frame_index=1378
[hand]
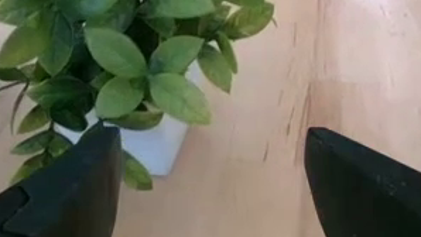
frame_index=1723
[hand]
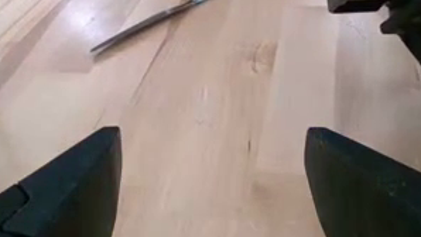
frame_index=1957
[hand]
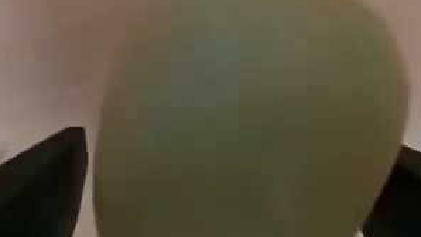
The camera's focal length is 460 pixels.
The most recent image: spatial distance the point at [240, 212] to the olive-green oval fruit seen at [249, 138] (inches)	0.6
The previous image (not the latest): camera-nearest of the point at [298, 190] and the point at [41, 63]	point at [298, 190]
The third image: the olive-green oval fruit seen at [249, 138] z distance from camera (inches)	3.3
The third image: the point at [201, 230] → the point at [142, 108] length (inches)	1.1
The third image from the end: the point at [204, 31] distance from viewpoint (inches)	7.4
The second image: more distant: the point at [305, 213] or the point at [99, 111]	point at [99, 111]
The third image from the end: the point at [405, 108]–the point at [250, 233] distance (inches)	4.9
